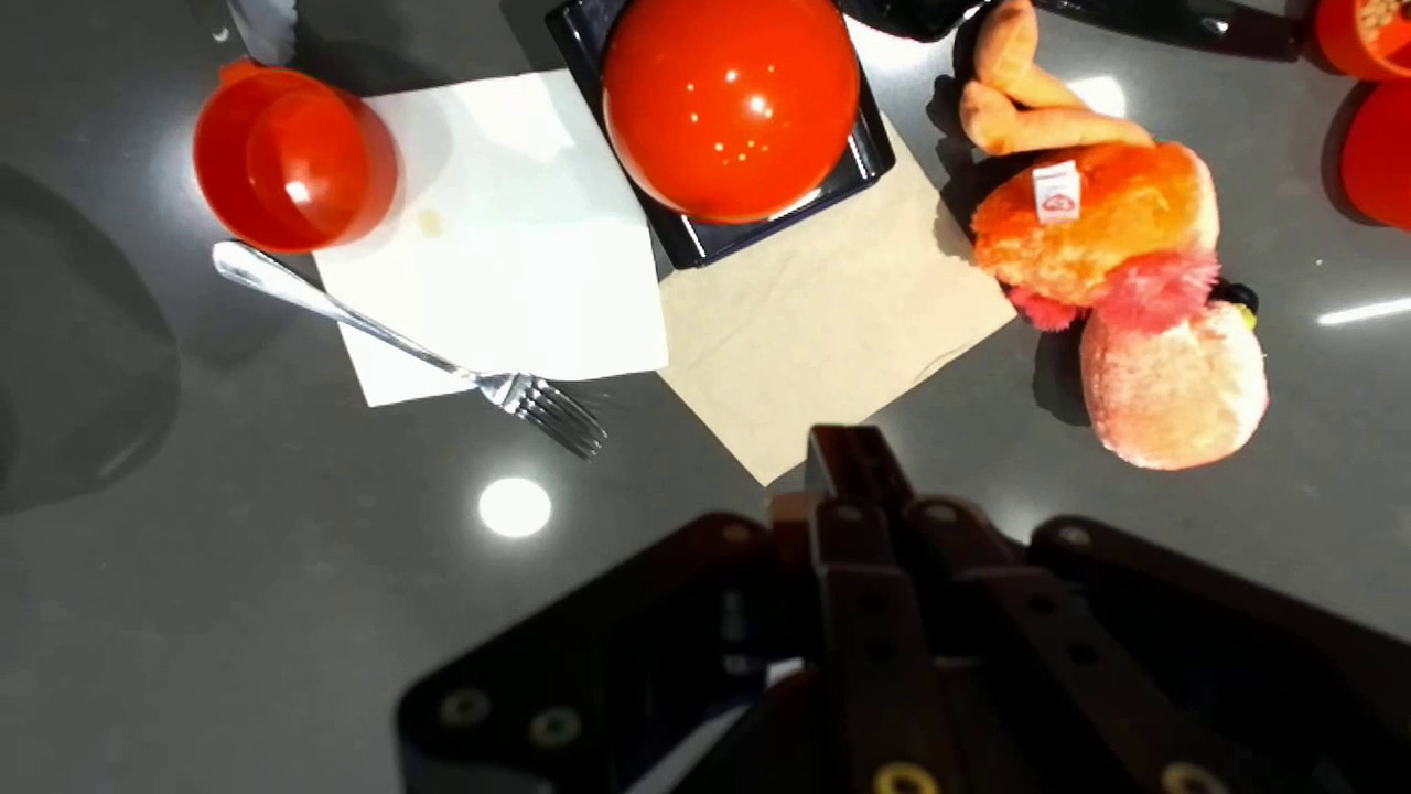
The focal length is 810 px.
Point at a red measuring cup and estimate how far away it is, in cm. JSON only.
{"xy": [291, 147], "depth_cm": 36.2}
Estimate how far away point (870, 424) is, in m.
0.443
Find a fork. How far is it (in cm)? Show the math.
Pixel: (516, 393)
Endpoints: (216, 243), (605, 440)
Span in pixels = √((605 - 216)² + (440 - 243)²) = 436 px
True span ≈ 20.9 cm
Distance from the camera = focal length × true span / span in pixels = 810 × 20.9 / 436 = 38.8 cm
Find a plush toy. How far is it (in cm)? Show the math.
Pixel: (1119, 268)
Endpoints: (976, 51), (1248, 439)
Span in pixels = √((1248 - 976)² + (439 - 51)²) = 474 px
True span ≈ 21.4 cm
Distance from the camera = focal length × true span / span in pixels = 810 × 21.4 / 474 = 36.6 cm
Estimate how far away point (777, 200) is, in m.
0.284
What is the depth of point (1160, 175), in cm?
32.8
